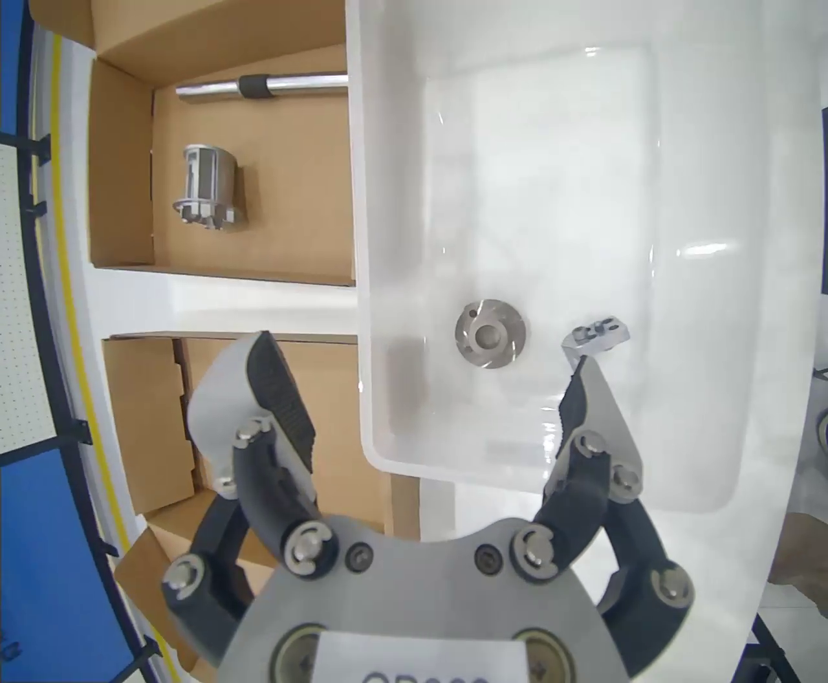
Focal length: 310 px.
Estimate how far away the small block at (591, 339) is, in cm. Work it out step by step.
Real size ~ 4.3 cm
Edges: (565, 354), (622, 322)
Size in pixels = sqrt((622 - 565)**2 + (354 - 322)**2) = 65 px
Distance = focal length * real size / size in pixels = 310 * 4.3 / 65 = 20.5 cm
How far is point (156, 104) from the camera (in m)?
0.318
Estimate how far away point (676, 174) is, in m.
0.196
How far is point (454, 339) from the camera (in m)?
0.256
